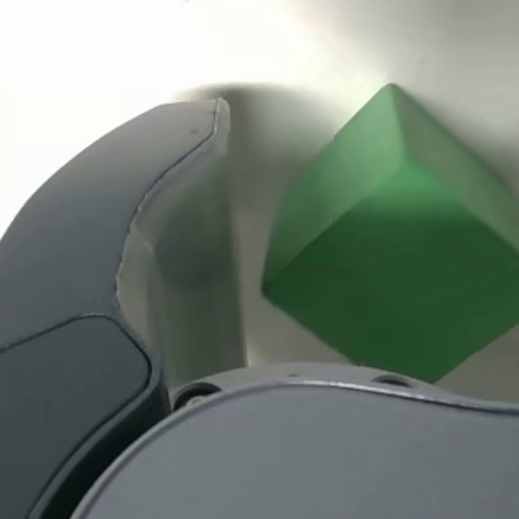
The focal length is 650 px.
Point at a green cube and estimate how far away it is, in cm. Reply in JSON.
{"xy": [409, 241], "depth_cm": 11.1}
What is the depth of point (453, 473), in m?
0.05
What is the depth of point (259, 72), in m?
0.15
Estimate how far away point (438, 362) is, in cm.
12.1
